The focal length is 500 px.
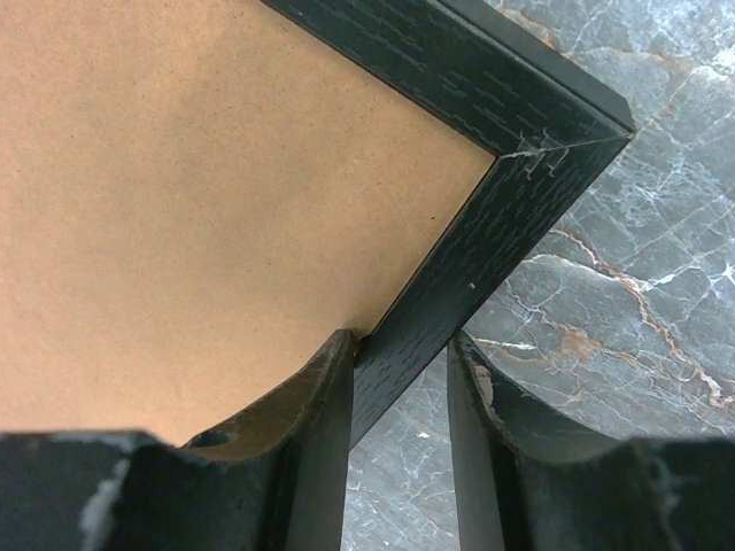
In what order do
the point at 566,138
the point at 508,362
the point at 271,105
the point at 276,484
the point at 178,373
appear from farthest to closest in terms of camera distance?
the point at 178,373
the point at 508,362
the point at 271,105
the point at 566,138
the point at 276,484

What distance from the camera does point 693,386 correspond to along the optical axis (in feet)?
0.464

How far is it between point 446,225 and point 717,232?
0.221 feet

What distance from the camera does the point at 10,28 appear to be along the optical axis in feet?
0.476

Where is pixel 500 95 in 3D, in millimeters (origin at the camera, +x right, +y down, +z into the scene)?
(29, -39, 106)

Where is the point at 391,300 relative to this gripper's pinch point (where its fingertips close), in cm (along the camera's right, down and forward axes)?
(-0.3, -1.2, 0.0)

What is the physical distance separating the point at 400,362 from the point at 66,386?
0.172m

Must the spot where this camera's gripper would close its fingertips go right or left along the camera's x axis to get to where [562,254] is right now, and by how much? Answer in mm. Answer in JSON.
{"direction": "right", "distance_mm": 44}

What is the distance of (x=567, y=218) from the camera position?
0.420 feet

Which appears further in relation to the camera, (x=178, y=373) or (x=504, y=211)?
(x=178, y=373)

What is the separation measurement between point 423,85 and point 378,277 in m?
0.056

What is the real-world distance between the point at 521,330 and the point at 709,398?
6.0 centimetres

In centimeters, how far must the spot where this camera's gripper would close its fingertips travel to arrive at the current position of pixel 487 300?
2.9

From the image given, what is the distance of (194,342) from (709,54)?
0.589 ft

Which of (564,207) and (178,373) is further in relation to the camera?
(178,373)

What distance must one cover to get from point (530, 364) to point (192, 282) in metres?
0.117

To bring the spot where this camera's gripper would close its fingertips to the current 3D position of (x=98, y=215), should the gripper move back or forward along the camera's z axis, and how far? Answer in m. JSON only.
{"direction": "forward", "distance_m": 0.024}

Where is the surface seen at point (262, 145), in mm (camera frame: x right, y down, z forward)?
(-28, -36, 138)

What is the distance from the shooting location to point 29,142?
0.166 metres

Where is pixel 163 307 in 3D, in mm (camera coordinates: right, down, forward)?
(-74, 11, 186)

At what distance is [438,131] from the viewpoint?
118 mm

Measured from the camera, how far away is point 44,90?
0.153m

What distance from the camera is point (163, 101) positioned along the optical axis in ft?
0.463

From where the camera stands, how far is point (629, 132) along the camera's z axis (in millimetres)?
101

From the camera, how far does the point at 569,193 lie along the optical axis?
112 mm

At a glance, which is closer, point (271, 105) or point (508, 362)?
point (271, 105)

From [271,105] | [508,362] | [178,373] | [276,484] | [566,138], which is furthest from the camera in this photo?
[178,373]
